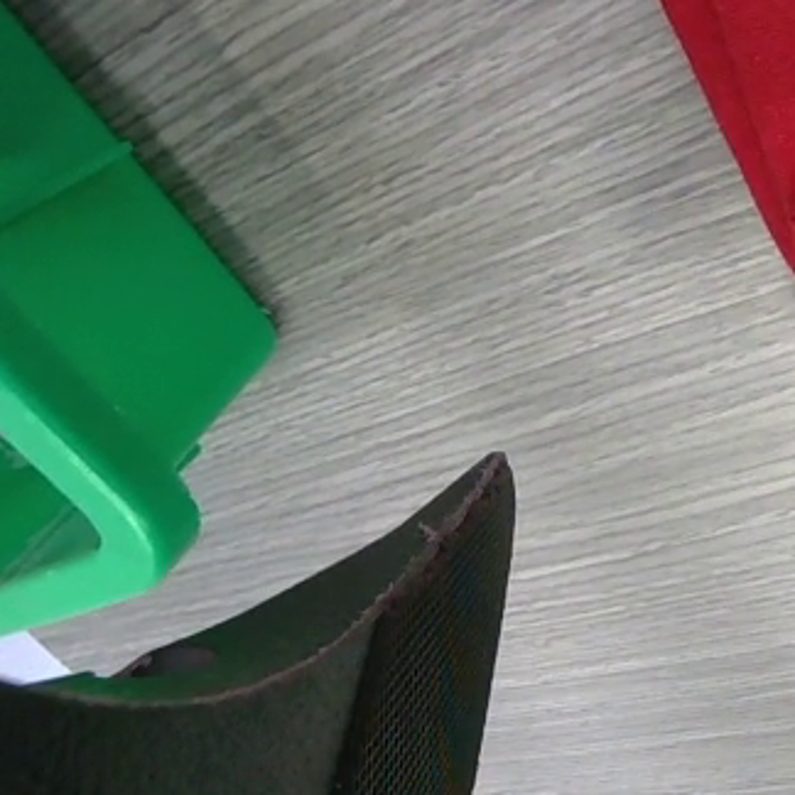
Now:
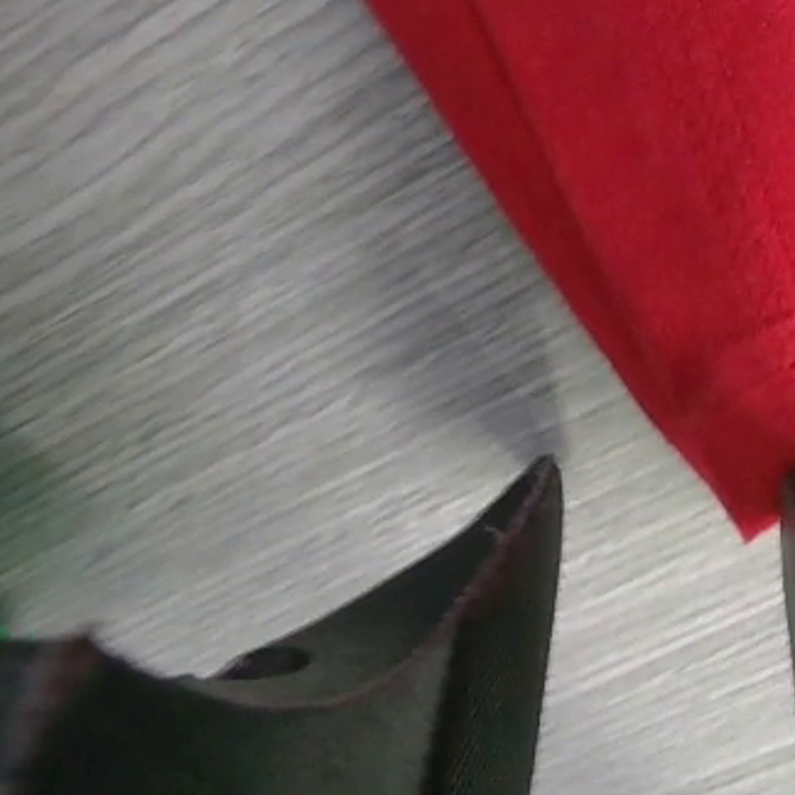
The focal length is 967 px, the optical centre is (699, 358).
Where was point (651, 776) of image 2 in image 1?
[750, 626]
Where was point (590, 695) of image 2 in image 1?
[700, 518]
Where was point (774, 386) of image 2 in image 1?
out of view
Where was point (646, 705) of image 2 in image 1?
[751, 544]
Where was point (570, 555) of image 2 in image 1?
[695, 363]
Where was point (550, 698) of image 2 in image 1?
[658, 514]
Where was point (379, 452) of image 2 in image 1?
[551, 226]
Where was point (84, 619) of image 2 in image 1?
[328, 337]
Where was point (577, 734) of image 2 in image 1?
[688, 559]
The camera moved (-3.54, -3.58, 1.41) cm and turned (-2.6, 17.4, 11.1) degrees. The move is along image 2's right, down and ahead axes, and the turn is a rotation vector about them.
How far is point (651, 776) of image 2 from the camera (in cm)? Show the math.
In image 1: (750, 626)
Lens distortion: small
Corrected for the turn = (750, 626) rotated by (2.6, -17.4, -11.1) degrees = (502, 599)
Shift in y = 599 - 776 = -177 px
Pixels from centre = 599 - 358 = 241 px
Depth = (focal length * move down - pixels from centre * move ahead) / shift = (967 * (-3.58) - 241 * 1.41) / (-177) = (-3461.86 - 339.81) / (-177) = -3801.67 / (-177) = 21.5 cm
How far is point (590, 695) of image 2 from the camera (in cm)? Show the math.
In image 1: (700, 518)
Lens distortion: small
Corrected for the turn = (700, 518) rotated by (2.6, -17.4, -11.1) degrees = (428, 505)
Shift in y = 505 - 695 = -190 px
Pixels from centre = 505 - 358 = 147 px
Depth = (focal length * move down - pixels from centre * move ahead) / shift = (967 * (-3.58) - 147 * 1.41) / (-190) = (-3461.86 - 207.27) / (-190) = -3669.13 / (-190) = 19.3 cm
